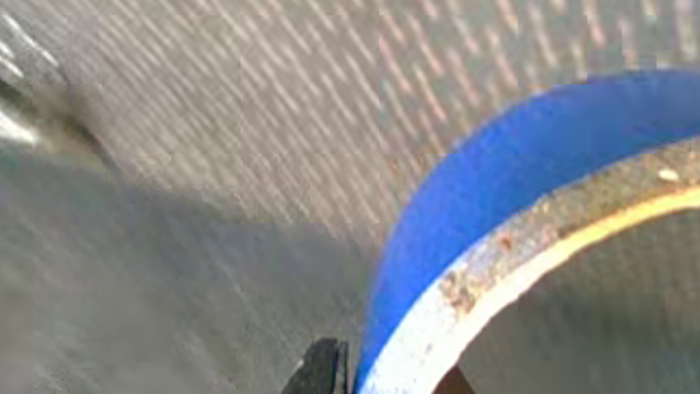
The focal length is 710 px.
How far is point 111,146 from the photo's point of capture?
0.392 meters

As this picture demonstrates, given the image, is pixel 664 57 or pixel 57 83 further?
pixel 57 83

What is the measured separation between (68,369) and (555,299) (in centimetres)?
24.1

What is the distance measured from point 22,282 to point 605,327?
11.81 inches

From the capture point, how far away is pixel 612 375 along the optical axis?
29.2cm

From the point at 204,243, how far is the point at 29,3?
0.493 ft

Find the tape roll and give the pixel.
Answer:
[597, 139]

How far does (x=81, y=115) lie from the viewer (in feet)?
1.215

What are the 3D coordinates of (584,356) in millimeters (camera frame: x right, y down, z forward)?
(97, 65, 295)

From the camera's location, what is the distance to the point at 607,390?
0.293 meters

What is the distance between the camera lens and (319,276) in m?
0.361

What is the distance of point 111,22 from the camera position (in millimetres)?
281

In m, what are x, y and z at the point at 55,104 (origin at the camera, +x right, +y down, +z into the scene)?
(-0.153, -0.048, 0.370)

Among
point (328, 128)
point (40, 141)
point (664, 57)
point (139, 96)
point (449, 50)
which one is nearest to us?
point (664, 57)

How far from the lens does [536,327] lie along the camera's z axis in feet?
0.985

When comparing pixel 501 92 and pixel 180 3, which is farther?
pixel 180 3

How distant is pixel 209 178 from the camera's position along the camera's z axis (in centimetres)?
38.8

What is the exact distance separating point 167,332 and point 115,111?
0.113 metres
